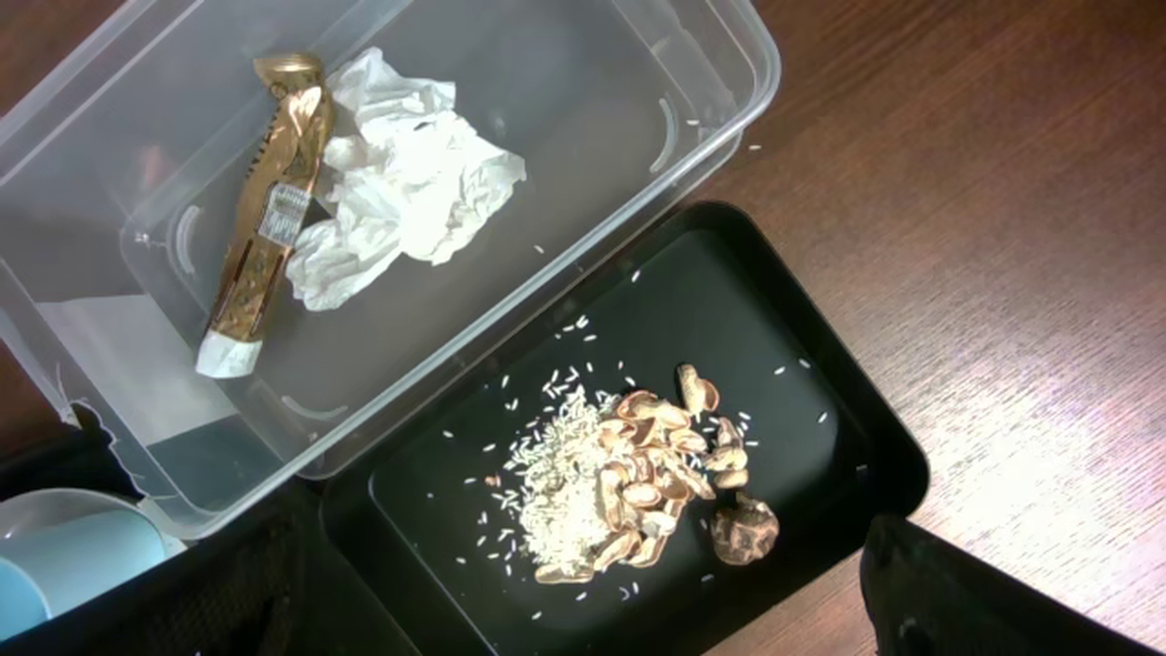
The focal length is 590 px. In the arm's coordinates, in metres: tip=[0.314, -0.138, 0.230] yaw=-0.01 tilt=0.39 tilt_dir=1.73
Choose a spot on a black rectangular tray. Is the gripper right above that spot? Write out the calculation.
Black rectangular tray: pixel (695, 299)
Spot straight below the gripper: (610, 370)
Gap right in the image ≈ 0.047 m
Gap up in the image ≈ 0.039 m
Image right, in the arm's axes = (cos(yaw), sin(yaw)) = (cos(-0.01), sin(-0.01)) = (1.000, -0.010)
Image up, in the arm's axes = (-sin(yaw), cos(yaw)) = (0.010, 1.000)
Move = gap right × image right + gap up × image up = 0.047 × (1.000, -0.010) + 0.039 × (0.010, 1.000) = (0.047, 0.039) m
New position = tip + move = (0.314, -0.138) + (0.047, 0.039) = (0.361, -0.099) m
Length of the move = √(0.047² + 0.039²) = 0.061 m
Lined up (within 0.02 m)? 0.061 ≥ 0.02, so no
